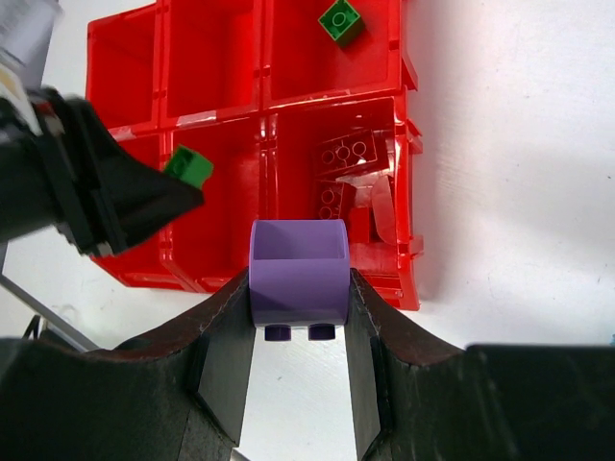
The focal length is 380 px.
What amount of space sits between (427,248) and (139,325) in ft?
1.273

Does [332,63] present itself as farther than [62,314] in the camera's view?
No

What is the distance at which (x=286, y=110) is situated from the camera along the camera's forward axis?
31.5 cm

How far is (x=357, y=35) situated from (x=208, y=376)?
364 mm

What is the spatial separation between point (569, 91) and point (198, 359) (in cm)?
34.6

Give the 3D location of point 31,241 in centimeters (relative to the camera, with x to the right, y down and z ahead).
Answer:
(-46.5, 2.1, 61.1)

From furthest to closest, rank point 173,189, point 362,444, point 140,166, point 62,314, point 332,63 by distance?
1. point 62,314
2. point 332,63
3. point 173,189
4. point 140,166
5. point 362,444

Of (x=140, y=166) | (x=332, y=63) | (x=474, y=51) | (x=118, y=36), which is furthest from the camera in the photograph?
(x=118, y=36)

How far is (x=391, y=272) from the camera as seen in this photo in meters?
0.356

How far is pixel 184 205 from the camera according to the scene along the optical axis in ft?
0.954

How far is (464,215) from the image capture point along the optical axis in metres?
0.332

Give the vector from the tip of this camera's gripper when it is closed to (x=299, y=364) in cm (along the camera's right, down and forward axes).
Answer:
(-1.1, 12.6, 25.1)

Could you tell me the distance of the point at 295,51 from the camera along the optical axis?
350 mm

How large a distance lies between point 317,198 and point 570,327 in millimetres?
241

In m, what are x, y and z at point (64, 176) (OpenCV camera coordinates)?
(-0.141, -0.029, 0.210)

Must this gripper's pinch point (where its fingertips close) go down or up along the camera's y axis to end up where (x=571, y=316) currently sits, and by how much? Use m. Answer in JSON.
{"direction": "down", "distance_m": 0.052}

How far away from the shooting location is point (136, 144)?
0.414m

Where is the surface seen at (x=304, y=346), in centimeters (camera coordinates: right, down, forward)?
(-1.2, 12.4, 39.8)

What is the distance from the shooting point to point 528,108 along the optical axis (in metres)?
0.311

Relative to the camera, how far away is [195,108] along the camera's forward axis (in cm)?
39.7

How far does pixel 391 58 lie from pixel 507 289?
21.1cm

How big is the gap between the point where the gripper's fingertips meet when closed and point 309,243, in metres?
0.021

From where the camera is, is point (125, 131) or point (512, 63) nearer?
point (512, 63)

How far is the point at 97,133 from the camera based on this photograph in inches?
8.59

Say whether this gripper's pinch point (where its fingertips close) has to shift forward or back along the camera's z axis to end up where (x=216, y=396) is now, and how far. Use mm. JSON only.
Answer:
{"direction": "back", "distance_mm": 65}

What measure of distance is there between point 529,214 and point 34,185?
1.148 ft

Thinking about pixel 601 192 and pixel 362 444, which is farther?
pixel 601 192
